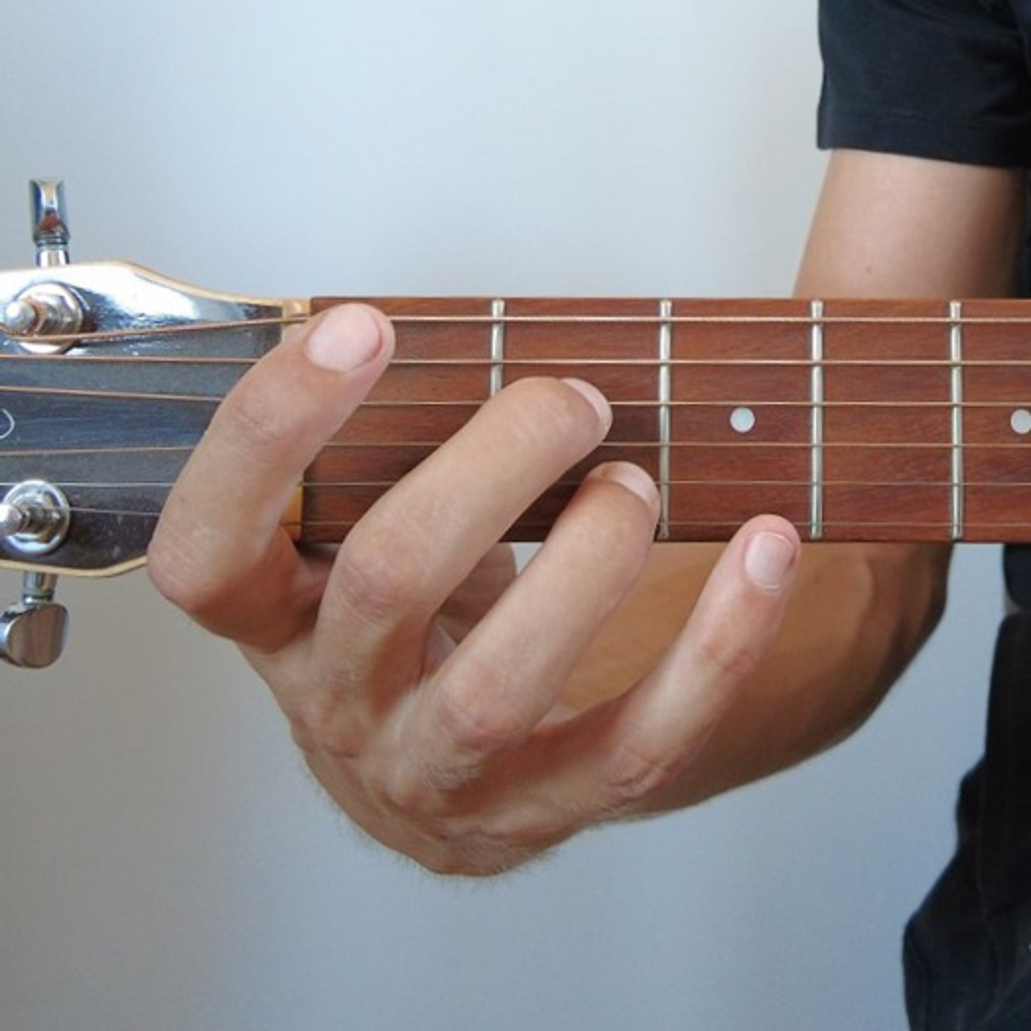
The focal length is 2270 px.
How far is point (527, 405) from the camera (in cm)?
40.6
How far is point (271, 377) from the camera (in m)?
0.39
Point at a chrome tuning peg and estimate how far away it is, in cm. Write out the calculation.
Pixel: (50, 221)
Edge pixels: (46, 180), (52, 267)
Apparent size = sqrt((52 - 46)^2 + (267 - 180)^2) = 87 px
True size ≈ 1.6 cm
Depth = focal length * true size / apparent size = 2270 * 1.6 / 87 = 41.7 cm
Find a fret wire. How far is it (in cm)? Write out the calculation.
Pixel: (665, 416)
Edge pixels: (663, 539), (665, 300)
Apparent size = sqrt((665 - 663)^2 + (539 - 300)^2) = 239 px
True size ≈ 4.5 cm
Depth = focal length * true size / apparent size = 2270 * 4.5 / 239 = 42.7 cm
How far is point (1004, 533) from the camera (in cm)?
43.8
